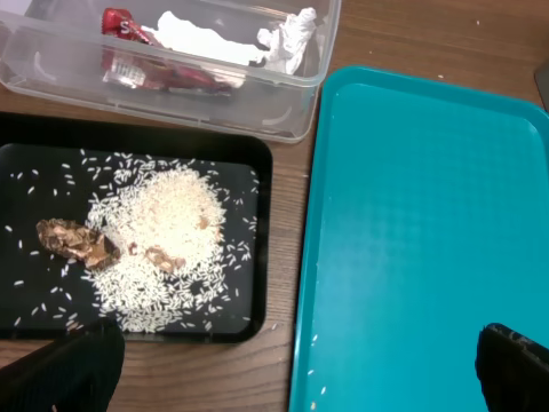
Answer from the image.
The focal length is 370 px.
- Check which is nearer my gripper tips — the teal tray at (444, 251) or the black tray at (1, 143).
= teal tray
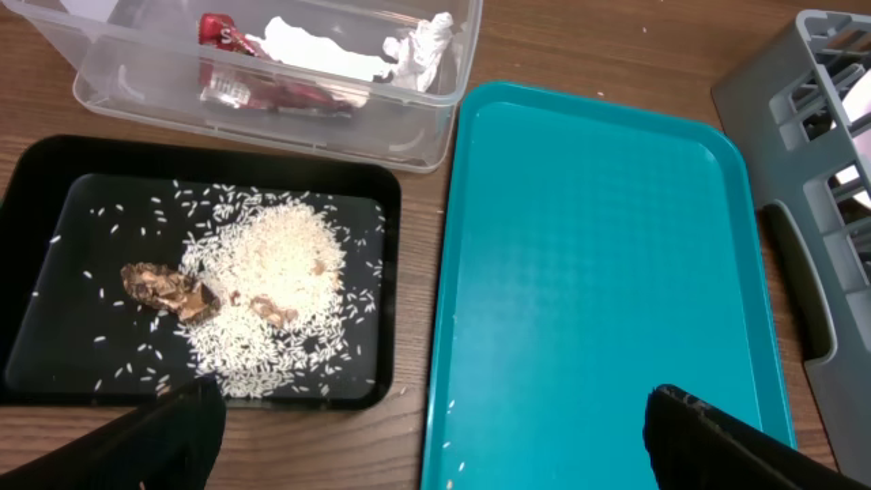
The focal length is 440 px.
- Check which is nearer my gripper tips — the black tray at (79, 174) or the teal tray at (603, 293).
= teal tray
